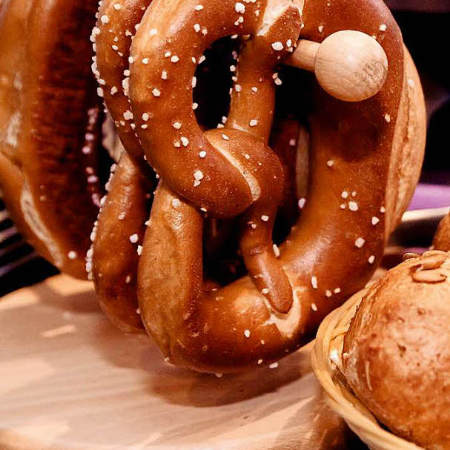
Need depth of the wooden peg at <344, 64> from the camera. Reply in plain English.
I'd say 16.2 in.

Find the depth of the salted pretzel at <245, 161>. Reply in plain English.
Roughly 16.4 in from the viewpoint.

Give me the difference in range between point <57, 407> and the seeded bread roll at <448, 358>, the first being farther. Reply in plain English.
By about 2.7 in.

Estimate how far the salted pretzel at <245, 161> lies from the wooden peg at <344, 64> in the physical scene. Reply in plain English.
About 1.9 in apart.

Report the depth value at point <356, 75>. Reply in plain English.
About 16.2 in.

